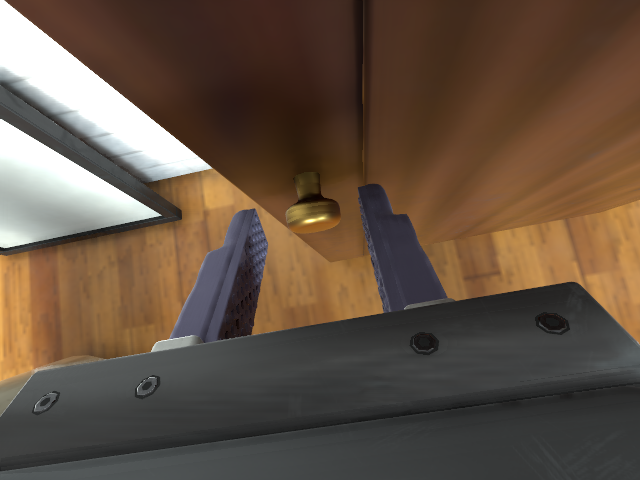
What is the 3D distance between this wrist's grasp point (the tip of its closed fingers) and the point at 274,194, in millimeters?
29

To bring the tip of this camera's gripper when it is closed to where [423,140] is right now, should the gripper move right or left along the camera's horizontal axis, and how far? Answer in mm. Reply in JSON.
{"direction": "right", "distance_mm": 41}

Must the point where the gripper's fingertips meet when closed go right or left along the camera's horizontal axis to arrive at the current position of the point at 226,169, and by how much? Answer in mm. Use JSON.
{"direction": "left", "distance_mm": 32}

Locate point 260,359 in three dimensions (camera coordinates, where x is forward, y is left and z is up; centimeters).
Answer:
(6.3, 1.1, -2.2)

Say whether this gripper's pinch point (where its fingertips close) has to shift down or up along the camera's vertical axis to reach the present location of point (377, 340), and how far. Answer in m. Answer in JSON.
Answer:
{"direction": "down", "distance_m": 0.028}

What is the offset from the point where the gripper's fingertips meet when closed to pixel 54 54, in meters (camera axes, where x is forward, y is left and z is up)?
(0.207, 0.273, 0.184)

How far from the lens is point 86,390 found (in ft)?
0.215

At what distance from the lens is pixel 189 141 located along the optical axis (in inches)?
4.16

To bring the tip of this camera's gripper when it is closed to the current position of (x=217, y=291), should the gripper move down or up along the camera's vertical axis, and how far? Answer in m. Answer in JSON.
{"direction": "down", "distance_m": 0.026}

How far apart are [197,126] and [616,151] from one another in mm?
212

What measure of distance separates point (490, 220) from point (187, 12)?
376mm

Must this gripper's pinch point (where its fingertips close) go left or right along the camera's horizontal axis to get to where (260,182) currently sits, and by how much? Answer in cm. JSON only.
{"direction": "left", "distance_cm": 2.2}

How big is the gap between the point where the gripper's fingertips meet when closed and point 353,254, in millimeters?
380

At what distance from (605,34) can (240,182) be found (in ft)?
0.404

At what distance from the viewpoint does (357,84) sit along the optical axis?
0.091 meters

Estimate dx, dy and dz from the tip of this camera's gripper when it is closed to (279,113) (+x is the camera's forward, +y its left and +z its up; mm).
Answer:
(-54, 8, 26)

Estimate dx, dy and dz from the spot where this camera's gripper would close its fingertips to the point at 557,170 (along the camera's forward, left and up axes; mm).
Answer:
(51, -144, 31)

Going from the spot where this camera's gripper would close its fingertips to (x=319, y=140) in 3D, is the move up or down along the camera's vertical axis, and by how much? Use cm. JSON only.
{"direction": "up", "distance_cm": 2.5}

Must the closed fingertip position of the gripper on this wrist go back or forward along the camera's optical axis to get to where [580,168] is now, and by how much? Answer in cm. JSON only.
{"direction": "forward", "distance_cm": 5.6}

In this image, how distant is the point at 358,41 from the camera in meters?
0.076
